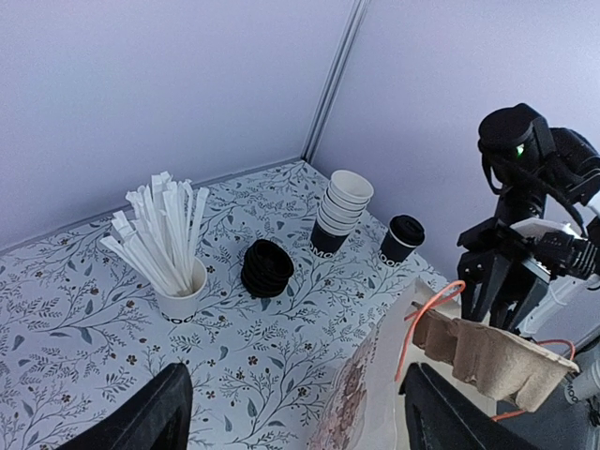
Operator: To center the gripper on the brown cup carrier at pixel (x=511, y=369), go left or right?
Robot: Right.
Operator: Give the vertical distance between the gripper's pointing direction and the brown cup carrier at pixel (x=511, y=369) in the hand-mounted camera view. (in cm)
Robot: Down 6.9 centimetres.
Operator: What distance separates the brown cup carrier at pixel (x=511, y=369) from the camera? (in cm)
Robot: 16.0 centimetres.
